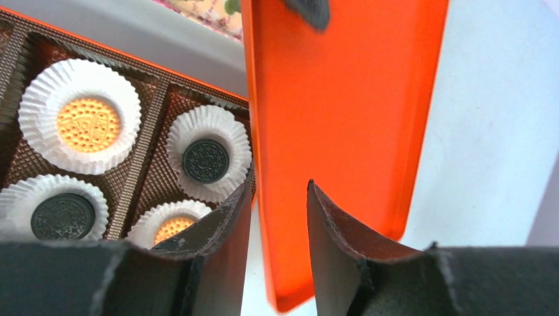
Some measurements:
1. Would a person facing the camera see the black cookie located at (62, 218) to the left of the lid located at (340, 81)?
no
2. A guess about which side of the black cookie located at (62, 218) the lid is on turned out incorrect. Which side was guessed, right or left?
left
3. Sideways bump of the orange cookie located at (88, 122) with the gripper: leading edge is right or left, camera view?
left
4. If the image were displayed upside down on a monitor, which of the black cookie located at (62, 218) or the orange cookie located at (88, 122) would a viewer see further down the screen?
the orange cookie
5. If the gripper moved a little to the right in this view, would it get closer to the orange cookie located at (88, 122)?
no
